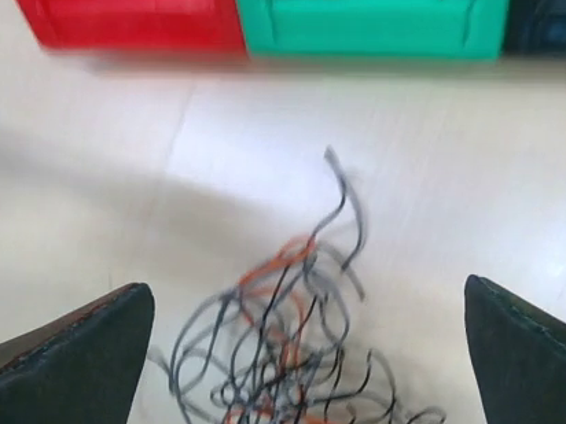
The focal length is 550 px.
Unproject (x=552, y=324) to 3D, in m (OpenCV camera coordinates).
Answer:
(0.053, 0.022, 0.101)

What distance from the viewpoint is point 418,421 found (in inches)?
10.39

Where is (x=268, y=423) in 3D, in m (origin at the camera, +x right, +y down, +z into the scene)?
(-0.007, 0.111, 0.284)

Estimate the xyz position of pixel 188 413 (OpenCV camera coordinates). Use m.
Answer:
(-0.051, 0.111, 0.299)

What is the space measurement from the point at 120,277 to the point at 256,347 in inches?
3.59

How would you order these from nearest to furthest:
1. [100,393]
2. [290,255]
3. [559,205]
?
[100,393], [559,205], [290,255]

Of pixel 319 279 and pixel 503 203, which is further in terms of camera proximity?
pixel 319 279

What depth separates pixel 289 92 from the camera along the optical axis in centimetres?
30.3

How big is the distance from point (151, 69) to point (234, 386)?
0.189 m

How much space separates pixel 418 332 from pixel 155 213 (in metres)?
0.161

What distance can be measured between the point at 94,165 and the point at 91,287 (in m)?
0.073

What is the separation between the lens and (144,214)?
1.051ft

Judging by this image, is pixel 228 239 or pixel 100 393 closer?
pixel 100 393

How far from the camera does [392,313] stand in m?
0.274

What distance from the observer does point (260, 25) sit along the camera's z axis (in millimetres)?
263

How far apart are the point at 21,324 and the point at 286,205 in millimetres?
179

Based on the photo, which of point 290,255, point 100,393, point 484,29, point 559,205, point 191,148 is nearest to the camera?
point 100,393

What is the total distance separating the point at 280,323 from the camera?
0.950ft

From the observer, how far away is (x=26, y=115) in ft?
1.153

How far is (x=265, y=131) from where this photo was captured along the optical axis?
0.305m

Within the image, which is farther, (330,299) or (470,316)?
(330,299)

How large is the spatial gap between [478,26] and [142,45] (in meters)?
0.173

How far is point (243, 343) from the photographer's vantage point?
0.966 feet
